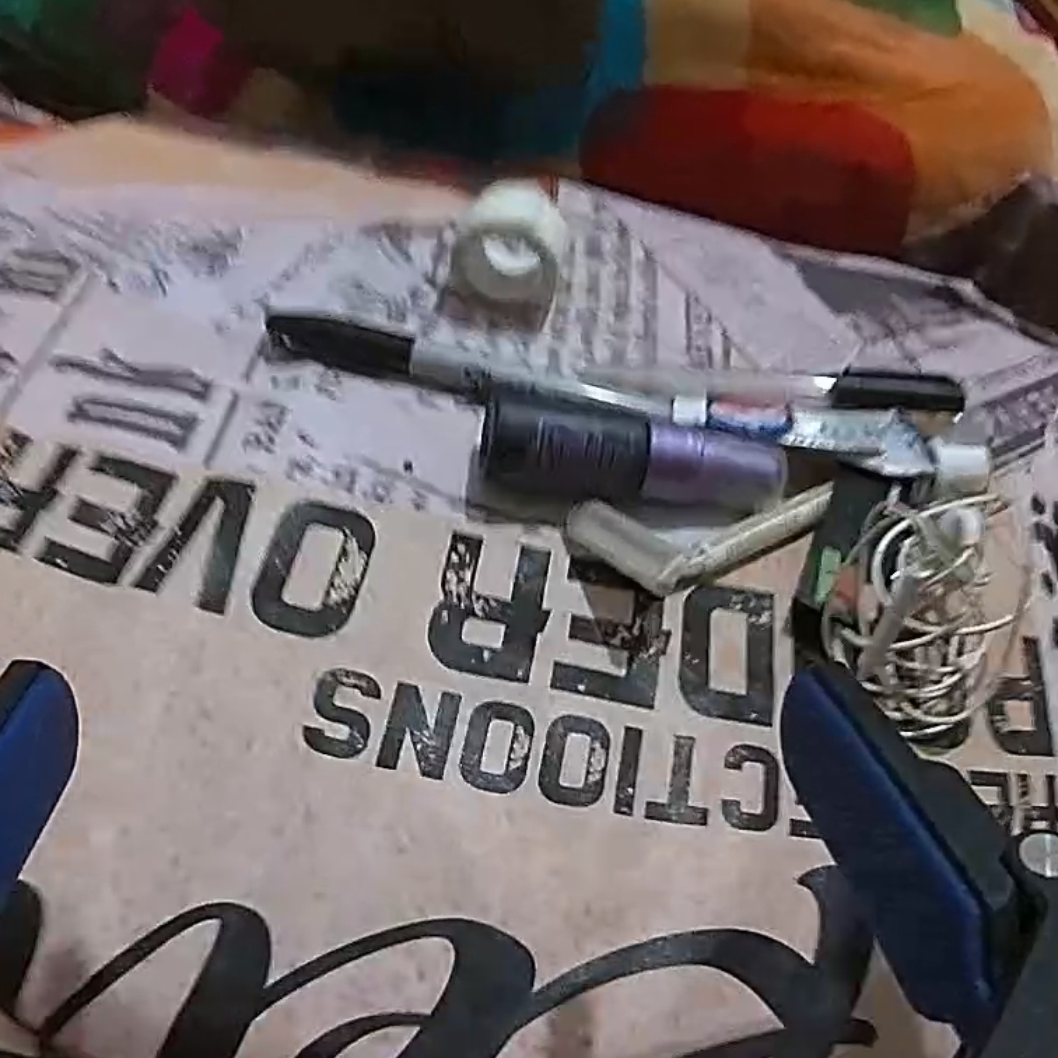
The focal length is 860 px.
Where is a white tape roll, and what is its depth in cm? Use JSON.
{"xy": [507, 256], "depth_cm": 27.7}
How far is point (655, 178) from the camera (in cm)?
41.6
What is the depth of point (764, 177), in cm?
39.7
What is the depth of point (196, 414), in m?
0.25
